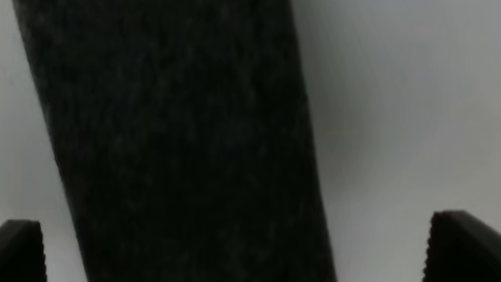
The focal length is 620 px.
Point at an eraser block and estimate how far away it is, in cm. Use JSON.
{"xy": [168, 118], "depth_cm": 11.1}
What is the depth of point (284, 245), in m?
0.12
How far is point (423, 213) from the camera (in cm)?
14.5
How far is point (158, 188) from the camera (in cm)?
11.3
